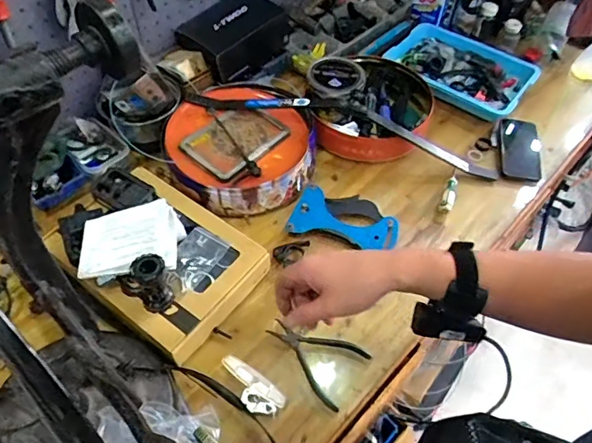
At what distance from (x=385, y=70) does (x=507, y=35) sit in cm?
43.4

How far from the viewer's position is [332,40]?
1.197 metres

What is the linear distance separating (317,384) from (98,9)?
570 mm

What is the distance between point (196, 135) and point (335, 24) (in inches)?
21.53

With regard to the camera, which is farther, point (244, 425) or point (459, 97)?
point (459, 97)

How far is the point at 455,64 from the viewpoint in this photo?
118.7 centimetres

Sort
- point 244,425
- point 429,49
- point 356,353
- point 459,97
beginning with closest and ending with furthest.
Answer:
point 244,425 < point 356,353 < point 459,97 < point 429,49

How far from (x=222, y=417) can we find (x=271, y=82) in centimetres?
68.4

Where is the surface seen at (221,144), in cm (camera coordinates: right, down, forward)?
(-14.3, -14.7, 90.7)

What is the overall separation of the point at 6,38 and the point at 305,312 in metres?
0.696

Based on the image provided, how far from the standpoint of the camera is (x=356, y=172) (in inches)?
39.22

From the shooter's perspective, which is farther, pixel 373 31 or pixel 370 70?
pixel 373 31

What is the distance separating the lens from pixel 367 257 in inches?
18.44

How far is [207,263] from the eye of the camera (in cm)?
77.1

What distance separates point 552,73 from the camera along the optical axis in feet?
4.073

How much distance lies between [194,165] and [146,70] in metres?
0.214

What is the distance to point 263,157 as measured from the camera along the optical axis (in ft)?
2.949

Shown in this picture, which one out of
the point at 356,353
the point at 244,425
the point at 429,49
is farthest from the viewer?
the point at 429,49

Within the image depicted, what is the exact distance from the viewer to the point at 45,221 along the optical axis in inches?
35.20

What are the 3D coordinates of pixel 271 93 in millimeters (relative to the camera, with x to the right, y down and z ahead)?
(-52, -271, 1004)

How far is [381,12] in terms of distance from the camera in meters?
1.284

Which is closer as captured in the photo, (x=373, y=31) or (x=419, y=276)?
(x=419, y=276)

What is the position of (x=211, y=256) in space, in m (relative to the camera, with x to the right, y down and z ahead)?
(-0.138, 0.057, 0.776)
